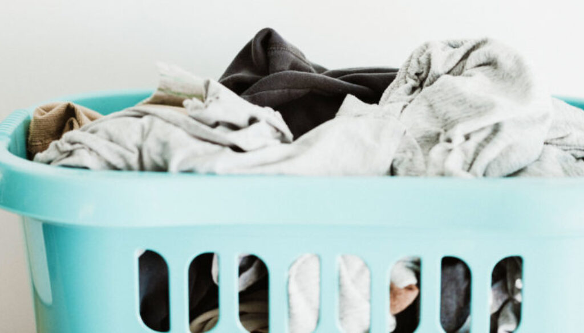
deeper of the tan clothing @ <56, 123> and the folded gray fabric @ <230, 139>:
The tan clothing.
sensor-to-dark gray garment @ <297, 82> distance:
100.8 cm.
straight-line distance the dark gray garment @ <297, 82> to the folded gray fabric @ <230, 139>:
18.4 cm.
